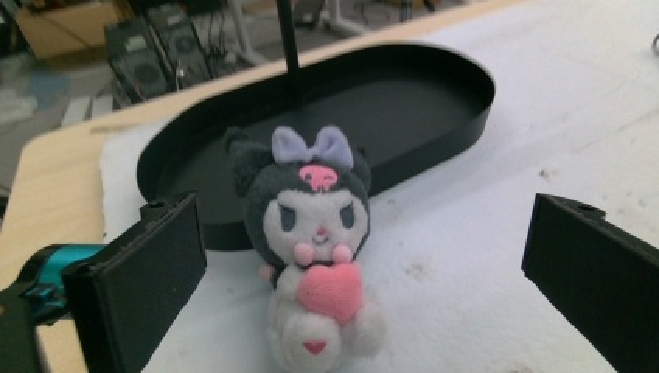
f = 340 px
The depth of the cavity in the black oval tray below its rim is 3 cm.
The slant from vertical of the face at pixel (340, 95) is 85°.
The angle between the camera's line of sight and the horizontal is 46°.
